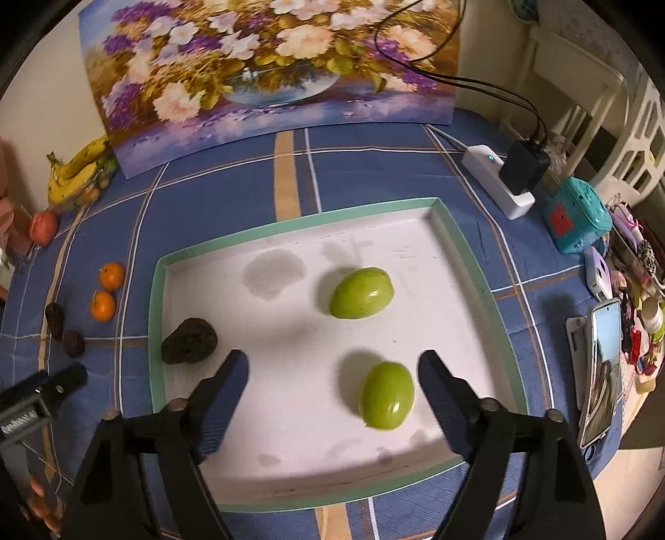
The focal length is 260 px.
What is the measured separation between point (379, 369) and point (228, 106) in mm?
386

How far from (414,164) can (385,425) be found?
0.982 feet

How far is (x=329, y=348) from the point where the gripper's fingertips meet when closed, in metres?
0.07

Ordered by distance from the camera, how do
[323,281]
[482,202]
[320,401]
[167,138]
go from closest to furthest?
[320,401], [323,281], [482,202], [167,138]

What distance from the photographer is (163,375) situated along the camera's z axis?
17.5 centimetres

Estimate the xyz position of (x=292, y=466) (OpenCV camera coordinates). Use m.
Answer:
(-0.030, 0.141, 0.160)

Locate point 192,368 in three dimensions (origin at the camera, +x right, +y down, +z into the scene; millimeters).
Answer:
(-122, 73, 192)

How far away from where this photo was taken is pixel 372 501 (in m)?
0.15

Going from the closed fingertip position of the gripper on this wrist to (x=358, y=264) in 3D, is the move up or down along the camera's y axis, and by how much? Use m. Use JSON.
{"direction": "up", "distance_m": 0.056}

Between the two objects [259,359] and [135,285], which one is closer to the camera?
[259,359]

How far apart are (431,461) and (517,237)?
0.854 feet

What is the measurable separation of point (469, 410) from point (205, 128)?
0.43 meters

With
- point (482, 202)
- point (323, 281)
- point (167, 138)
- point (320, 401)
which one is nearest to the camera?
point (320, 401)

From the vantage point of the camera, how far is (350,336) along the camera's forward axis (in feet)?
0.67

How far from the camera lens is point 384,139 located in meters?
0.32

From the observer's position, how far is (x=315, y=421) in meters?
0.17

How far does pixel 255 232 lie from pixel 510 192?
30.1 cm

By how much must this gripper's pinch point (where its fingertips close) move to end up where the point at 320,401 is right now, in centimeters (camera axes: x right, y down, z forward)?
(-1.0, 5.3, 5.3)

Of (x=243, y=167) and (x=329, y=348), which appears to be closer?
(x=329, y=348)

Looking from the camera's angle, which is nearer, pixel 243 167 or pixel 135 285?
pixel 135 285

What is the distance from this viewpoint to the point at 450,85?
282mm

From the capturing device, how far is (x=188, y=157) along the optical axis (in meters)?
0.32

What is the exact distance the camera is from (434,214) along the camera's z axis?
0.24 meters

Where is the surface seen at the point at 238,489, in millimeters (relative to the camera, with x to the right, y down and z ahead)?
(-76, 168, 148)

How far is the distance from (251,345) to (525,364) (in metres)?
0.26

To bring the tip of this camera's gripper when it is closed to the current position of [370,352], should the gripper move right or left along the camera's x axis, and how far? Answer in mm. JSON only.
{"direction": "right", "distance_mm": 30}

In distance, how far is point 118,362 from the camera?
193mm
